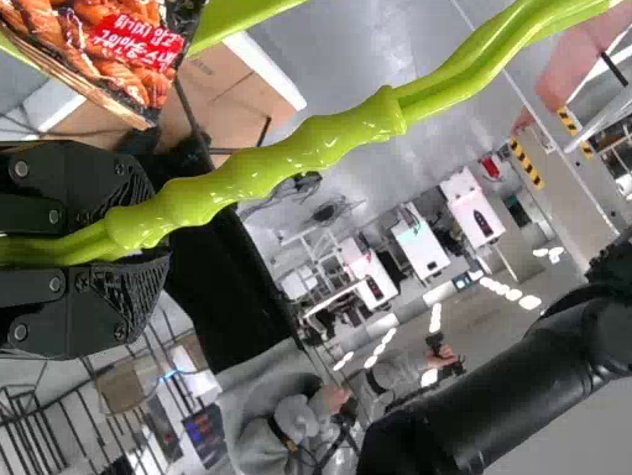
distance from camera to the spot at (17, 290):
146 mm
depth to the spot at (241, 426):
1461 mm
nearest to cam (the spot at (30, 240)|the spot at (233, 6)):
The spot at (30, 240)
larger camera distance the spot at (374, 466) or the spot at (214, 355):
The spot at (214, 355)
depth to the spot at (374, 465):
403 mm
point-to-point distance the spot at (241, 426)–the spot at (17, 290):
1433 mm
